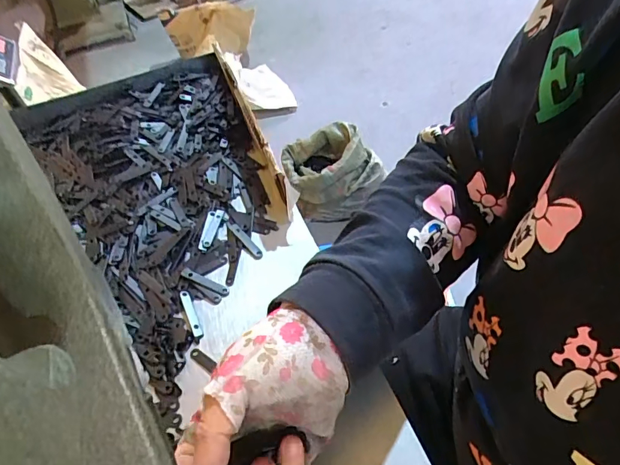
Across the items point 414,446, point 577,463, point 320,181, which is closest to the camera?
point 577,463

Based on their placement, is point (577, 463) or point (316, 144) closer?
point (577, 463)

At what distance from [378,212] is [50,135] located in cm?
46.4

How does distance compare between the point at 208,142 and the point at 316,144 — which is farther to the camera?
the point at 316,144

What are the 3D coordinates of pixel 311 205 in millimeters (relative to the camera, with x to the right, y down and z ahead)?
(8, -91, 1508)

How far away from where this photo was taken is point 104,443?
6.02 inches

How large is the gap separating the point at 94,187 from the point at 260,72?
1.728m

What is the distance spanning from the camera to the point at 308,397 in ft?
0.854

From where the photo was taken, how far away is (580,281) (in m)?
0.226

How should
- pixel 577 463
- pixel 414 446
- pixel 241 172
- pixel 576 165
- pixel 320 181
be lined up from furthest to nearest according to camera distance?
pixel 320 181
pixel 241 172
pixel 414 446
pixel 577 463
pixel 576 165

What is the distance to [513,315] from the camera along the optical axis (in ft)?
0.895

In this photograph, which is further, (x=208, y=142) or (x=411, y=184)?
(x=208, y=142)

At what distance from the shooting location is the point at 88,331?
0.147 m

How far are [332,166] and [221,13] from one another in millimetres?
1160

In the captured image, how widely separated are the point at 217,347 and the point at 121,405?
0.750 ft

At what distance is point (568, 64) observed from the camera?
0.751ft

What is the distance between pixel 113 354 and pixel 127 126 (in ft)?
1.576

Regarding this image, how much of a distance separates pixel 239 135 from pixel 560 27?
381mm

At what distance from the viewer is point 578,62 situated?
0.738ft

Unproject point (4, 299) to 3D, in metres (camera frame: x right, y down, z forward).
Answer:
(-0.091, 0.020, 0.140)

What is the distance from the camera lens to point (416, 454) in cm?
30.3

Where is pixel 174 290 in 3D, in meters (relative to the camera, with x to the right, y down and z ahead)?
(-0.122, 0.053, 0.417)

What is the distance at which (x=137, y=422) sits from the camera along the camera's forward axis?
15.6 centimetres
